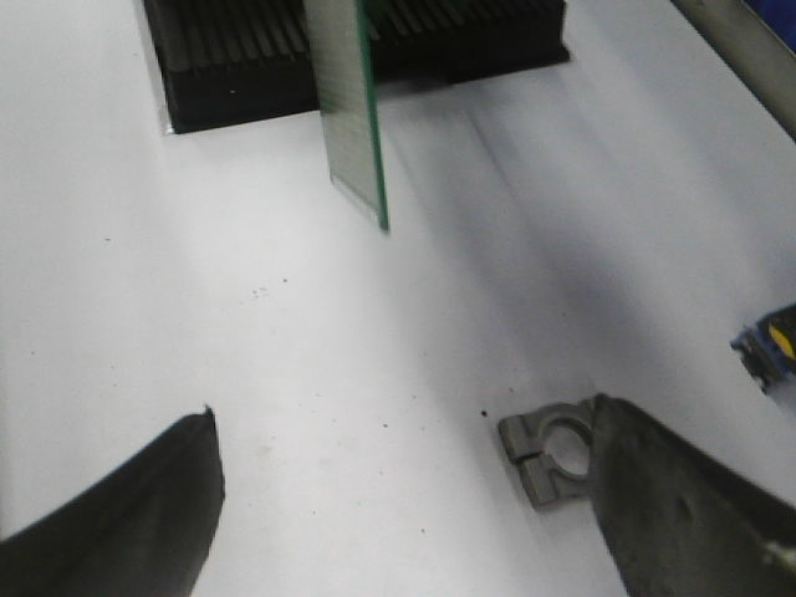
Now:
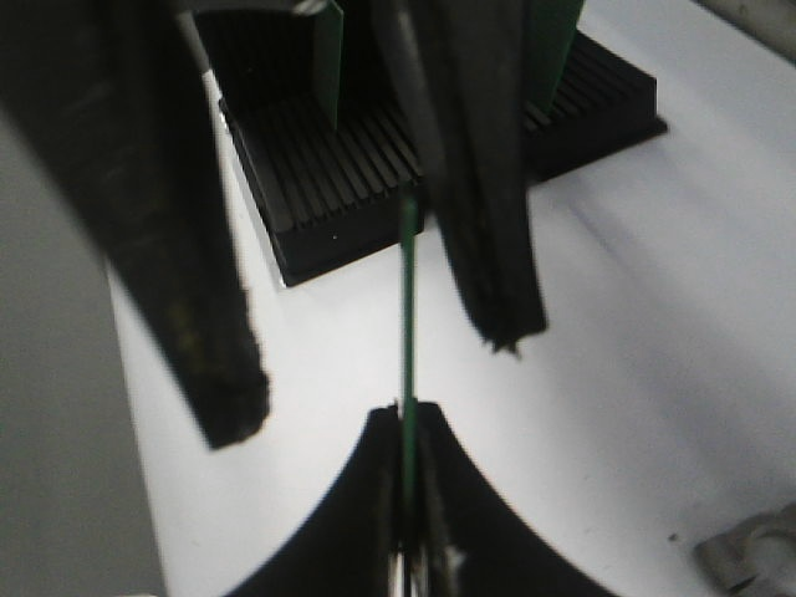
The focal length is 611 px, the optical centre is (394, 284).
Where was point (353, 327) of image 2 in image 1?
[236, 186]
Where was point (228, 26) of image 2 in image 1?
out of view
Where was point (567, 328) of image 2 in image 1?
[439, 225]
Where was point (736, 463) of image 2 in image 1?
[551, 360]
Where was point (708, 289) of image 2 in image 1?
[568, 212]
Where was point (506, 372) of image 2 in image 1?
[375, 254]
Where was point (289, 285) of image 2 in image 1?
[176, 131]
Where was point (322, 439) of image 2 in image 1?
[185, 285]
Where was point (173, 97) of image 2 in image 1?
out of view
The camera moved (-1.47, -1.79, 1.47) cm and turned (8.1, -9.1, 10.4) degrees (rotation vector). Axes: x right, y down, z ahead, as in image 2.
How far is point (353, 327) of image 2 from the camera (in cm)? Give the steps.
In image 1: (236, 186)
Lens distortion: small
Corrected for the turn = (236, 186) rotated by (-8.1, 9.1, -10.4) degrees = (330, 295)
Shift in y = 295 - 327 = -32 px
Pixels from centre = 295 - 284 = 11 px
Depth = (focal length × move down - pixels from centre × move ahead) / shift = (611 × (-1.79) - 11 × 1.47) / (-32) = (-1093.69 - 16.17) / (-32) = -1109.86 / (-32) = 34.7 cm
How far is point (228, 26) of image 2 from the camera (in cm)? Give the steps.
In image 1: out of view, so can't triangulate
Depth by eye ≈ 40.8 cm
